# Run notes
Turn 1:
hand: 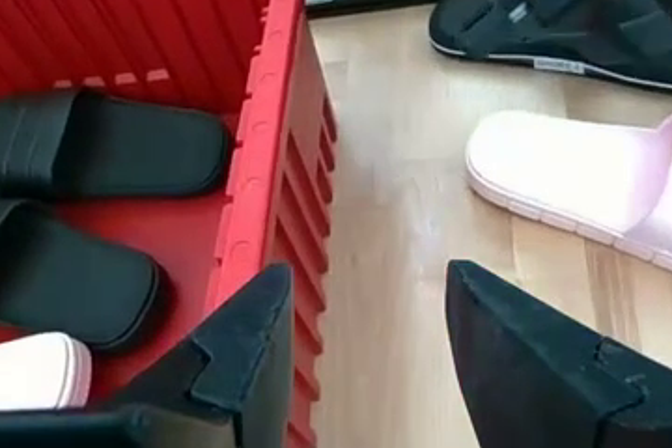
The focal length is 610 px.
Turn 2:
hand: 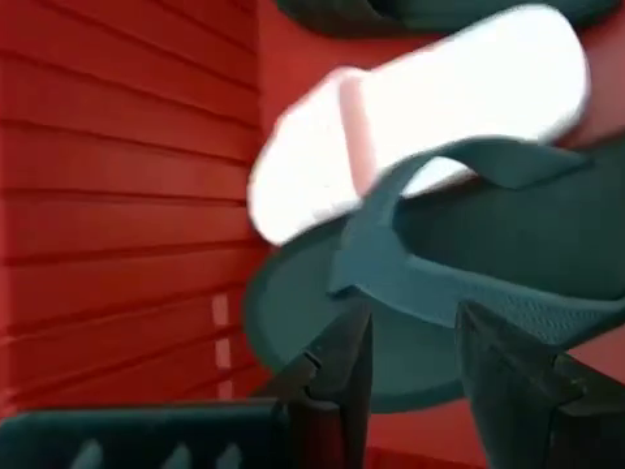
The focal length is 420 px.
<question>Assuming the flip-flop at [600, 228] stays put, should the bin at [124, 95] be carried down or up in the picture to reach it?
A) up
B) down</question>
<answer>B</answer>
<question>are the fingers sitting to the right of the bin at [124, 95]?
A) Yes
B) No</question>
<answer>A</answer>
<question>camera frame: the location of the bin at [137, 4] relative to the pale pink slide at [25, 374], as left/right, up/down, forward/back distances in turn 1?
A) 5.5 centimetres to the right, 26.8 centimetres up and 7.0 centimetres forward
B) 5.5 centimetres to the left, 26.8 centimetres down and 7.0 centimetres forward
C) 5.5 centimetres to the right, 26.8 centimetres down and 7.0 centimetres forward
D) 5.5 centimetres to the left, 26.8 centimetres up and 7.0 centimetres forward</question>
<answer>A</answer>
